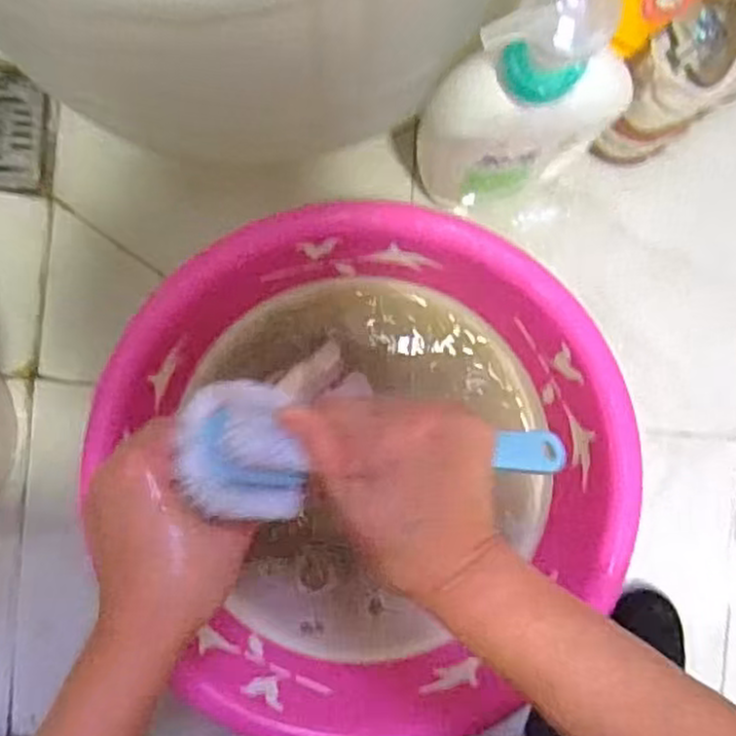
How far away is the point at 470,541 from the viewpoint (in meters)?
0.35

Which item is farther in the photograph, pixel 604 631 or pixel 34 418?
pixel 34 418

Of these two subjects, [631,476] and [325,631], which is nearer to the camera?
[631,476]

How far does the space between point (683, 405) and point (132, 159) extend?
0.50m

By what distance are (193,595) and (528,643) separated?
0.15 metres

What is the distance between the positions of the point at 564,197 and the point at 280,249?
26.4 cm

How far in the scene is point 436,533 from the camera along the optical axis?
1.122 ft

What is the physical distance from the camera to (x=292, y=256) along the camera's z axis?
50.6 cm

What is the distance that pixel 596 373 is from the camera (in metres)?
0.49

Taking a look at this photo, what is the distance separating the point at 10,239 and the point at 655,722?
1.900ft

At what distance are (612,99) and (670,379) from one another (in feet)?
0.81

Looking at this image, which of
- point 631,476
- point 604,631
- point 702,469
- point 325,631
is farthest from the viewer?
point 702,469

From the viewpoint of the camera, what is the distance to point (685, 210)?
0.62 m

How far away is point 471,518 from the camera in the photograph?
0.35m

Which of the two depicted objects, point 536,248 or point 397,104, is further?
point 536,248

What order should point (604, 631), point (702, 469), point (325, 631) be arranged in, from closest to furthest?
1. point (604, 631)
2. point (325, 631)
3. point (702, 469)

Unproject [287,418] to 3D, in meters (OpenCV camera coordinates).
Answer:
(-0.036, 0.023, 0.333)

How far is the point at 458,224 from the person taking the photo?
0.49 m

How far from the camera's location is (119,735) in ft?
0.98

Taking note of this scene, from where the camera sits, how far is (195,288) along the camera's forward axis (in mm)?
471

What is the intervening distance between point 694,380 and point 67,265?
53.1cm

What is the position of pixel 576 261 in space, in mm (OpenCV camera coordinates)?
(175, -89, 622)

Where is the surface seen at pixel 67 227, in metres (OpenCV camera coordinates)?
(-0.249, -0.116, 0.614)
